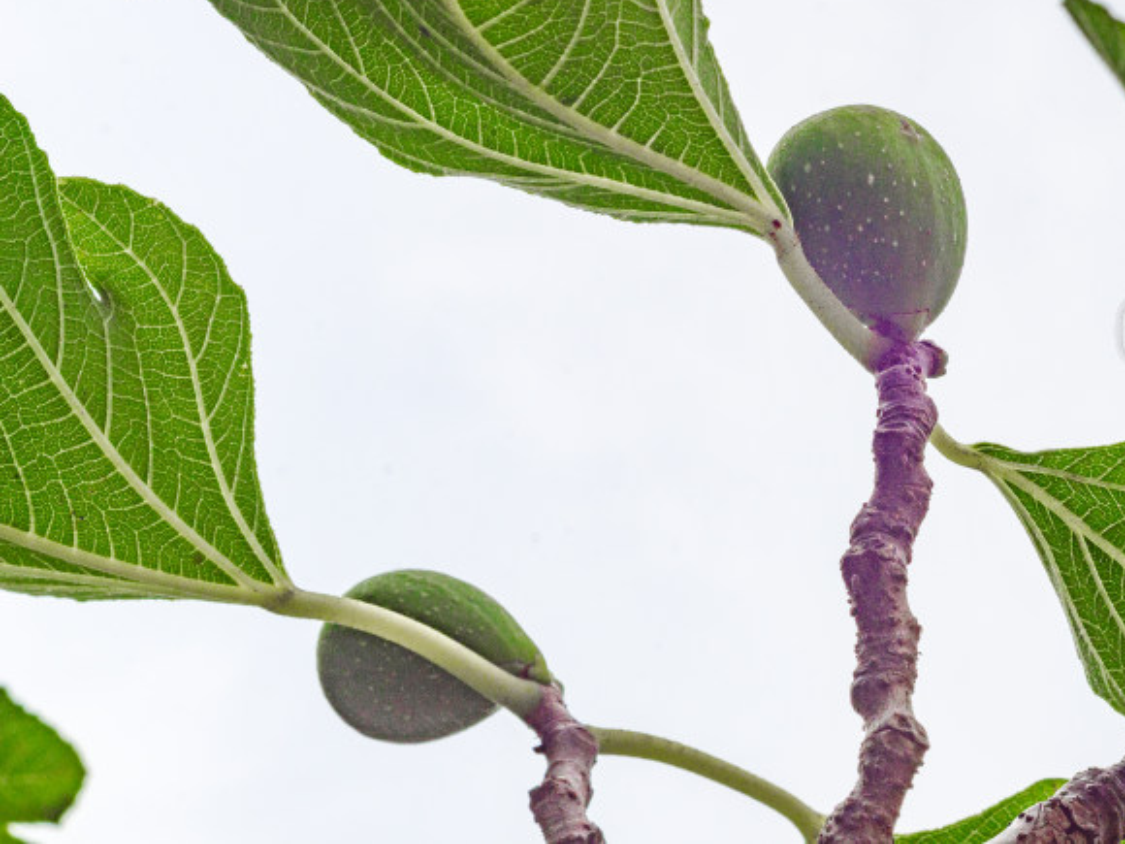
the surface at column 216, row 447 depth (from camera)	19.5 inches
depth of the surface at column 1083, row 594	20.4 inches
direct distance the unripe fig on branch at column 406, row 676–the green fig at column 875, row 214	5.1 inches
